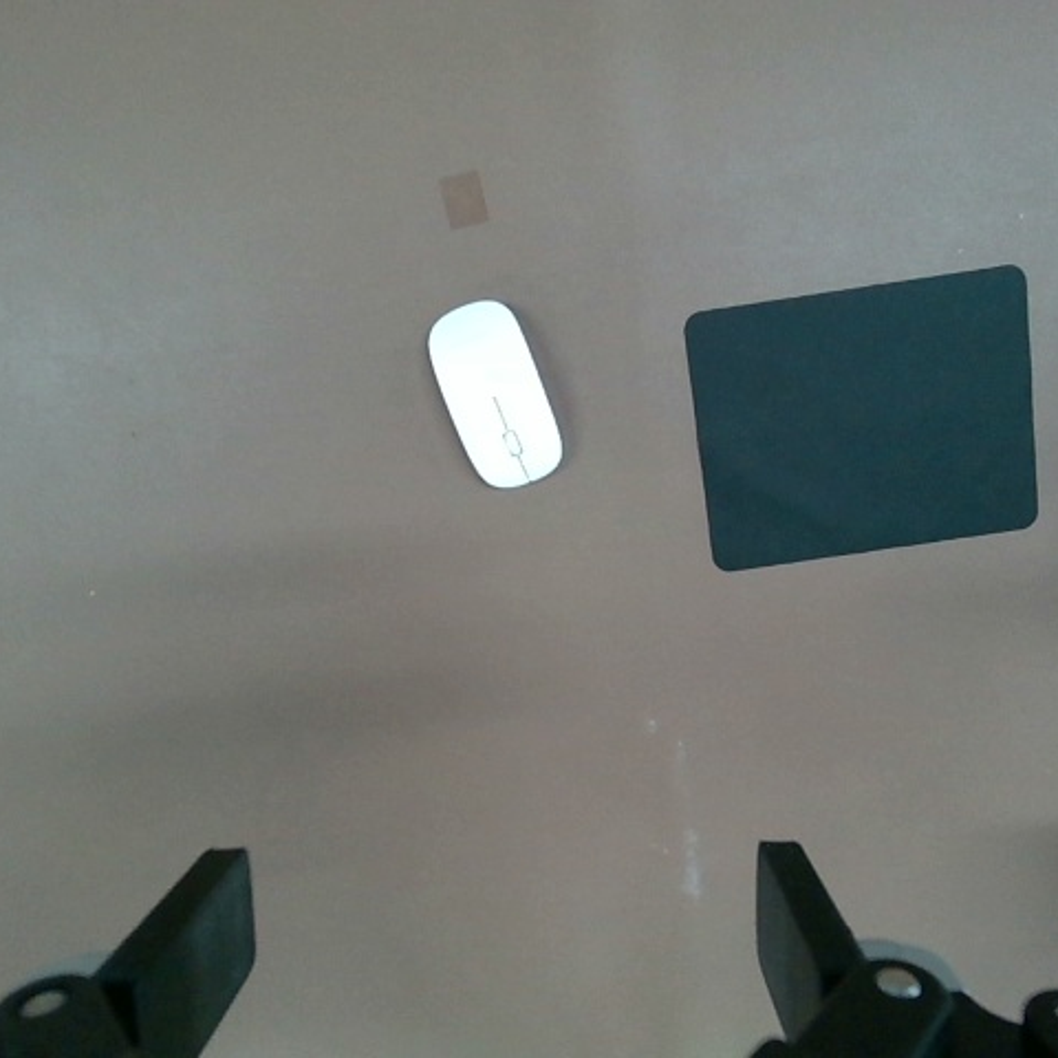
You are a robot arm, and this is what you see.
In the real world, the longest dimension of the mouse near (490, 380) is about 11.2 cm.
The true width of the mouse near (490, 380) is 5.7 cm.
